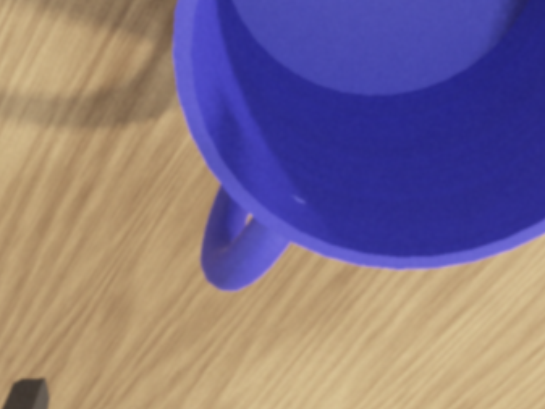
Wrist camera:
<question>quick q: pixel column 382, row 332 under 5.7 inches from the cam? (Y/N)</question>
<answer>N.</answer>
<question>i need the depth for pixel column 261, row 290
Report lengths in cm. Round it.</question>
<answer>~27 centimetres.</answer>
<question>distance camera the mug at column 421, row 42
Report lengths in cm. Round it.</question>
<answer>~22 centimetres.</answer>
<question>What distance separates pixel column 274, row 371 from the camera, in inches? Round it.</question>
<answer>~12 inches.</answer>
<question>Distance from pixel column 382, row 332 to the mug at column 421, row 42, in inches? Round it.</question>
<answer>~4 inches.</answer>
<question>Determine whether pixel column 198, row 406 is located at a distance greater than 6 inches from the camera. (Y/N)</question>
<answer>Y.</answer>
